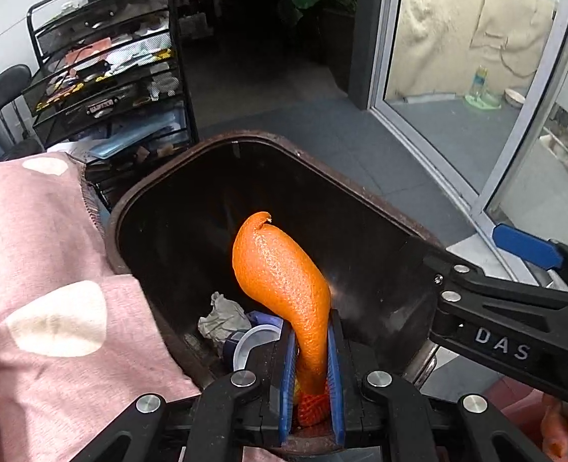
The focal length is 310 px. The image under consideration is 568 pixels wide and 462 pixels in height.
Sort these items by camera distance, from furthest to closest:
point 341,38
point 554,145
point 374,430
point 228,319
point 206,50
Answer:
point 206,50
point 341,38
point 554,145
point 228,319
point 374,430

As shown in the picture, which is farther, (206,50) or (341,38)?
(206,50)

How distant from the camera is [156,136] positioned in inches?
25.37

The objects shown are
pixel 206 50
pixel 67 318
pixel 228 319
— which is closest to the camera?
pixel 67 318

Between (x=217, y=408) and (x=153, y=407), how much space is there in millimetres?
18

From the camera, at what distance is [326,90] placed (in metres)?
1.724

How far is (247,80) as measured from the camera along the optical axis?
6.178 ft

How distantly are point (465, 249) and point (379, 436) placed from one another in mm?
1102

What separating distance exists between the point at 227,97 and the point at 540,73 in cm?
162.0

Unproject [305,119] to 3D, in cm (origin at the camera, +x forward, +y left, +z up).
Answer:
(151.2, -10.2, 56.6)

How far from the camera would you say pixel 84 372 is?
12.8 cm

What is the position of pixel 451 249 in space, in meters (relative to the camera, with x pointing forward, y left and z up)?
(0.973, -0.585, -0.063)

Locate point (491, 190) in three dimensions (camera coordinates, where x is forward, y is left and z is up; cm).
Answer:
(89.2, -71.1, 14.9)

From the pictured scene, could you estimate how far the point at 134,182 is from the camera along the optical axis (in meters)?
0.641

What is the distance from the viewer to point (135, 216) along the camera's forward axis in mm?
292

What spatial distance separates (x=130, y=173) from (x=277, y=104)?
1.209 metres

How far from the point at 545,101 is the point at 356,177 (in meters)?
0.782

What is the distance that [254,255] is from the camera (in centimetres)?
12.2

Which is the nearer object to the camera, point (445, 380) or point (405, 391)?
point (405, 391)

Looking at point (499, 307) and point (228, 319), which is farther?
point (228, 319)

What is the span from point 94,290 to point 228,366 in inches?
12.07

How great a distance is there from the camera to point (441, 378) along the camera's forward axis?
0.720 metres

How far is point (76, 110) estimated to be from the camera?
48.6 cm
